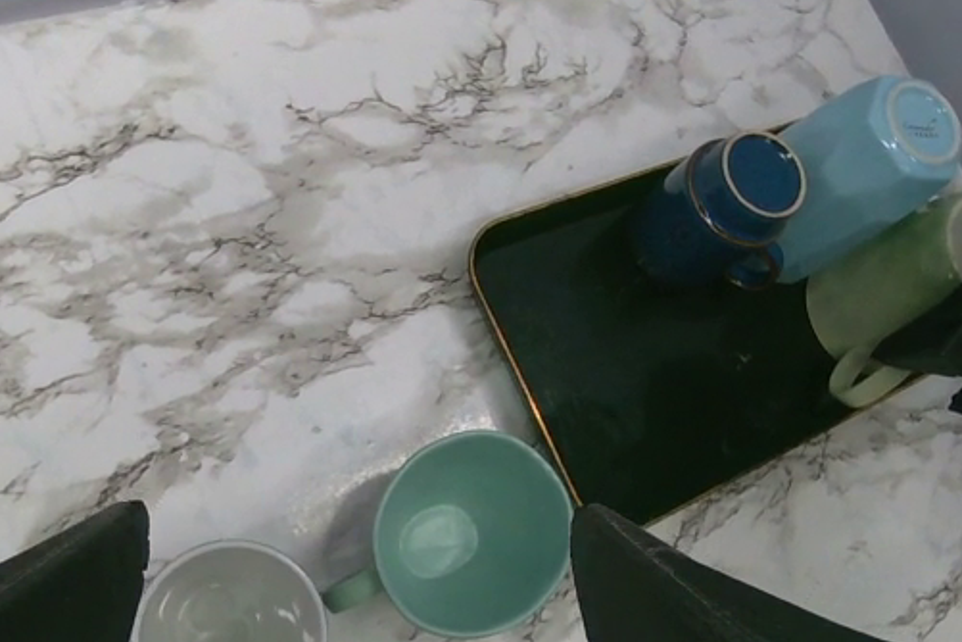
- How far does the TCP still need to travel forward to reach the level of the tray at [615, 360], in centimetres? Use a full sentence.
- In the pointing direction, the distance still to close between the jaws and the tray at [615, 360] is 22.4 centimetres.
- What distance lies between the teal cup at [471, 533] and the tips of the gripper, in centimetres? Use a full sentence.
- Measured from the fingertips, the teal cup at [471, 533] is 24.3 centimetres away.
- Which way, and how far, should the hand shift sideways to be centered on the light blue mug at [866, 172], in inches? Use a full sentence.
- The left/right gap between the gripper fingers and the light blue mug at [866, 172] measures 9.8 inches to the right.
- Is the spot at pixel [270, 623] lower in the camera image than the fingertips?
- Yes.
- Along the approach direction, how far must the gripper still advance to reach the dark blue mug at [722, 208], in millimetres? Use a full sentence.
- The forward distance from the fingertips along the gripper's axis to the dark blue mug at [722, 208] is 249 millimetres.
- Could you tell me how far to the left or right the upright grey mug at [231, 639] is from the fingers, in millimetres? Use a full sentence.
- Relative to the jaws, the side-to-side position of the upright grey mug at [231, 639] is 58 millimetres to the left.
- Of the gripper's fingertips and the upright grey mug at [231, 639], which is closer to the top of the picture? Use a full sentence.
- The gripper's fingertips are closer to the top edge than the upright grey mug at [231, 639].
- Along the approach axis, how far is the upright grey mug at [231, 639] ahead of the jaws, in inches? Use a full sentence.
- The approach depth from the fingertips to the upright grey mug at [231, 639] is about 2.0 inches.
